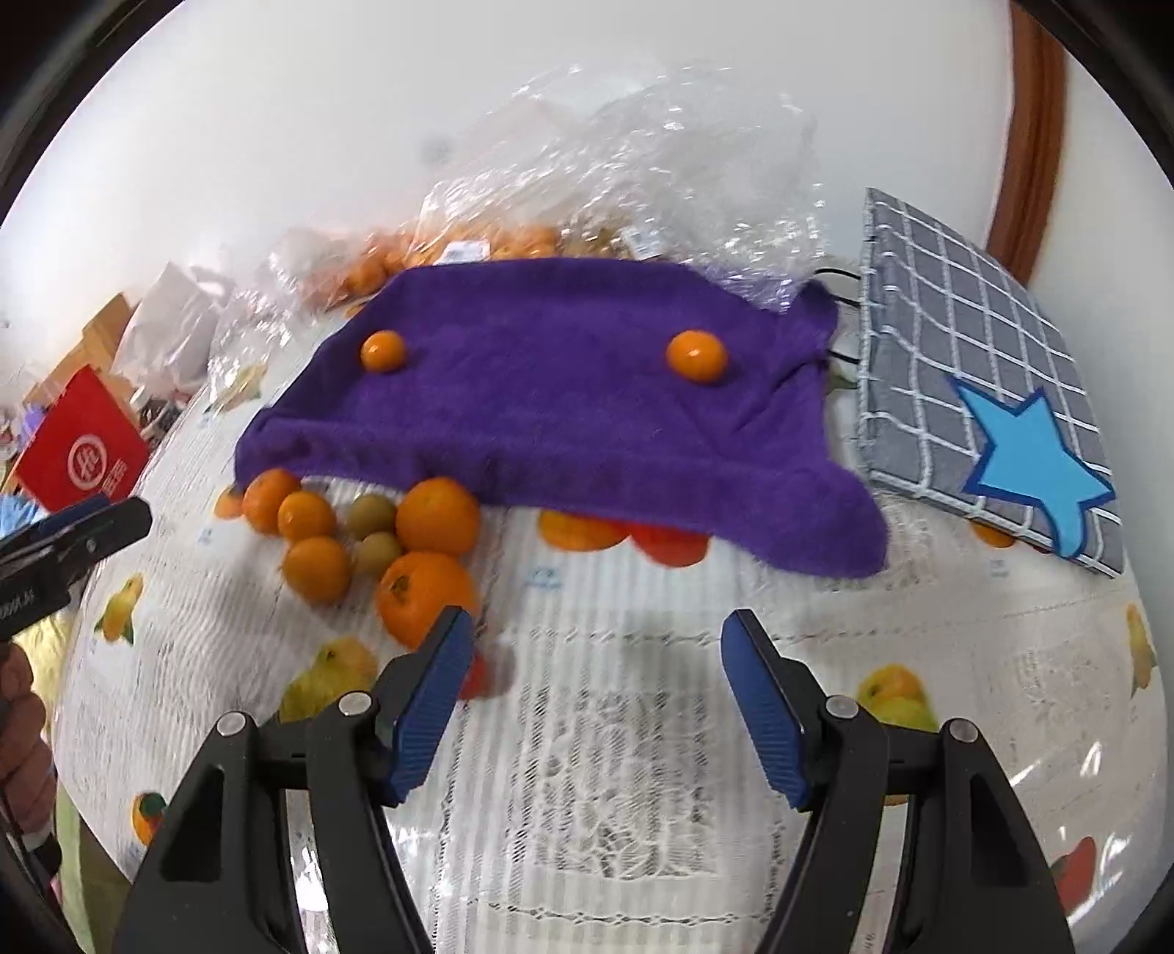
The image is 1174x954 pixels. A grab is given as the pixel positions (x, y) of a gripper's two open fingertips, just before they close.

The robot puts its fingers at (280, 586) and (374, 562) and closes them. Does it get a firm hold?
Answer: Yes

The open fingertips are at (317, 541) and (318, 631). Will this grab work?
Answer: No

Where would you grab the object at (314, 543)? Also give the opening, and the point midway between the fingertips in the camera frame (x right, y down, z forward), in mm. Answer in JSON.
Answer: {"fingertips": [[270, 594], [385, 564]], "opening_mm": 75, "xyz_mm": [-139, 41, 197]}

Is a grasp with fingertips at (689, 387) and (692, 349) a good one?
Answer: Yes

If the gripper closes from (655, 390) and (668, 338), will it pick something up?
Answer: No

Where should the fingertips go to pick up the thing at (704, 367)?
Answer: [[654, 346], [740, 391]]

